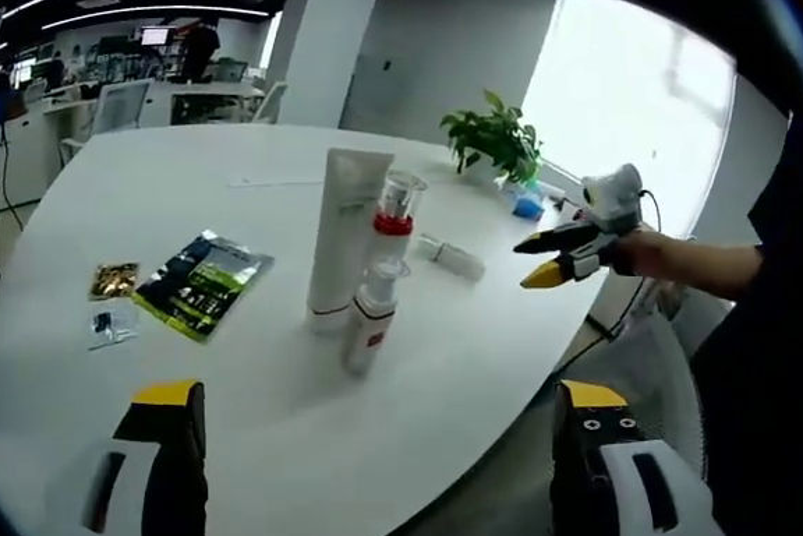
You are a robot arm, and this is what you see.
(1) Please state whether the shorter white bottle is down or up from the potted green plant in the image frame.
Solution: Down.
(2) If the gripper fingers can only open to 6.6 centimeters, is the shorter white bottle too wide to fit between them? Write 1 for yes and 0 for no.
Solution: 0
(3) Horizontal direction for moving the white pillar to the potted green plant? (left/right)
Solution: Right.
(4) As the camera sees it, how much left or right, up or down, and forward or back does the white pillar located at (314, 73) need to travel to get to the shorter white bottle located at (372, 306)? Report lengths in centimeters.
Solution: Right by 66.9 centimeters / down by 187.5 centimeters / back by 233.2 centimeters.
(5) The potted green plant is the goal; which way does the shorter white bottle move relative to the camera: farther or closer?
Solution: Farther.
